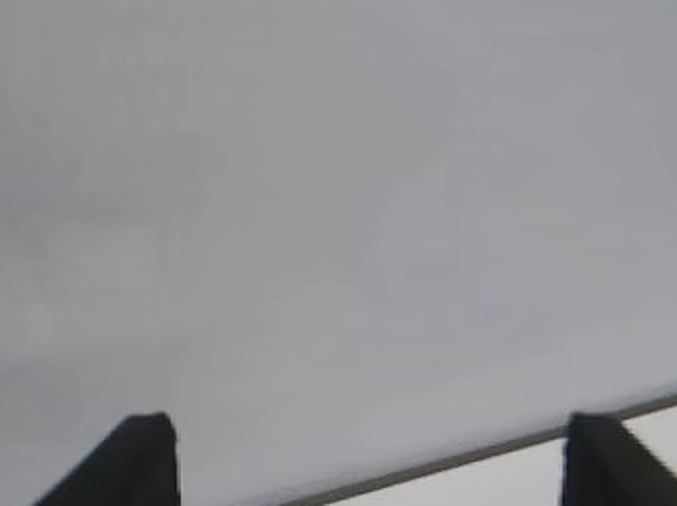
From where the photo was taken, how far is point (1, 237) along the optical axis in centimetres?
29.3

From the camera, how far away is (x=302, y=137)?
31.0cm

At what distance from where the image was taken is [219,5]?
10.64 inches

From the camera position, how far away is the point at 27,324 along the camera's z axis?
319 millimetres

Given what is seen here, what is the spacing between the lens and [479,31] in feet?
1.016

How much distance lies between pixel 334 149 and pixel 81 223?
0.078 metres

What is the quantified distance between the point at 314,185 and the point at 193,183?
0.040 meters

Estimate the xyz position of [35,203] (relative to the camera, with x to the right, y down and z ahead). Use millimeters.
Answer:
(-83, -14, 290)

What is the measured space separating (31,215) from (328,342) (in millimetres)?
128

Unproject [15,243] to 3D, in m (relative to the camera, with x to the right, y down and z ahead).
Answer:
(-0.091, -0.003, 0.296)

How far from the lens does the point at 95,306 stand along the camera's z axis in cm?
32.4

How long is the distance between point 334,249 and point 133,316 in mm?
69

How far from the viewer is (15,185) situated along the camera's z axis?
28.4 centimetres

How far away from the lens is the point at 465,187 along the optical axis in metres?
0.354

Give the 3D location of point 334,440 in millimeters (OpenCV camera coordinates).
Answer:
(-2, 77, 424)

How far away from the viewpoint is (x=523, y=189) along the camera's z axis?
36.7 centimetres
